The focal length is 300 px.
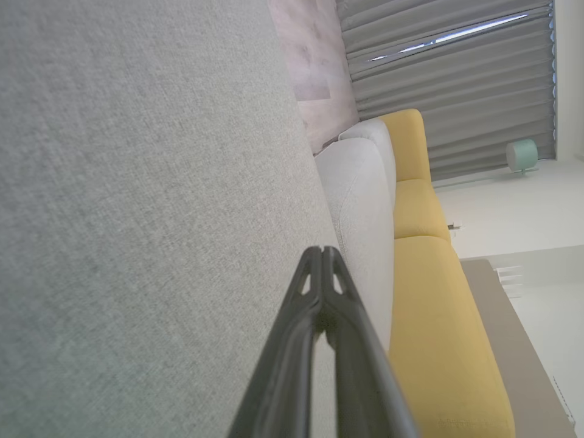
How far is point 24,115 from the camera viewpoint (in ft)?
0.356

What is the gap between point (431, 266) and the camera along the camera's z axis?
4.355ft

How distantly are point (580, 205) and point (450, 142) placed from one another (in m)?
1.540

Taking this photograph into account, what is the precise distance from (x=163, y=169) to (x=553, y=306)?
217.9 cm

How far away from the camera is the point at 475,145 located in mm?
3161

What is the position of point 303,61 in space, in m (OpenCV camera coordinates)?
(0.070, -0.901, 1.726)

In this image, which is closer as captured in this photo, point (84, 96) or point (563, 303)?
point (84, 96)

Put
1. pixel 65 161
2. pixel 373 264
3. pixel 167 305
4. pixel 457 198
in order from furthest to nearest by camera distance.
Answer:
pixel 457 198
pixel 373 264
pixel 167 305
pixel 65 161

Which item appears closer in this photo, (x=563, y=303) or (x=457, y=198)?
(x=563, y=303)

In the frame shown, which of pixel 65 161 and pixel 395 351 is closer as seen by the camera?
pixel 65 161

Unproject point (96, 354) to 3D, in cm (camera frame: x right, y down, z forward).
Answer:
(-7.5, 5.2, 11.6)

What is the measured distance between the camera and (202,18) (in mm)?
216

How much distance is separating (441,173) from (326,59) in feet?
6.507

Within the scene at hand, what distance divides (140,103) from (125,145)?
1.04 inches

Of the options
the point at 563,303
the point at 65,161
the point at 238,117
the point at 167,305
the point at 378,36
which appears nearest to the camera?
the point at 65,161

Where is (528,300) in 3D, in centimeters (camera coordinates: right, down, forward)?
(144.8, 50.0, 164.3)

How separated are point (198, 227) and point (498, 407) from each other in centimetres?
92.9

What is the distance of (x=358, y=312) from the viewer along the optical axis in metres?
0.071

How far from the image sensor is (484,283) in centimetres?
154.8

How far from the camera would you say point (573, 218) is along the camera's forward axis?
71.68 inches

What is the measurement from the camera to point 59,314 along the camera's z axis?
10.8 cm

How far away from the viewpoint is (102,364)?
117 millimetres

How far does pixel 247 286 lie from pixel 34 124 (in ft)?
0.440
